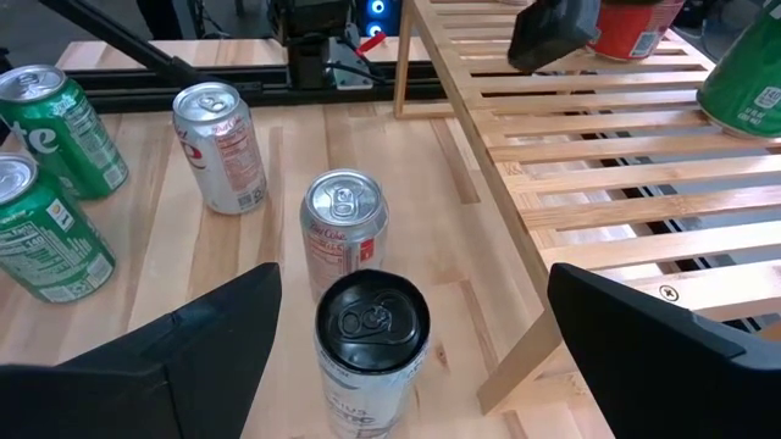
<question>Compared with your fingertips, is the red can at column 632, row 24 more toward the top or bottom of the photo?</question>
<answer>Top</answer>
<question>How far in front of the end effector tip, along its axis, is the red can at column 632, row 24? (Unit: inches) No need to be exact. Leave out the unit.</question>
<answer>10</answer>
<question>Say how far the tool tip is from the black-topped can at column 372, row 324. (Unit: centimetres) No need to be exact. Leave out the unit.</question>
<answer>9</answer>
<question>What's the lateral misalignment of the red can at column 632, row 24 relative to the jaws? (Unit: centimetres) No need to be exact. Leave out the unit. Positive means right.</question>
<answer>+19</answer>
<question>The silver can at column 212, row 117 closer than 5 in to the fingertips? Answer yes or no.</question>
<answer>No</answer>
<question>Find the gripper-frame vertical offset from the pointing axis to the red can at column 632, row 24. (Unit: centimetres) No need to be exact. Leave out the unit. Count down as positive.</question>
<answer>-9</answer>
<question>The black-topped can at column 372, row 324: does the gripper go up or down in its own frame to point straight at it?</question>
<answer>down</answer>
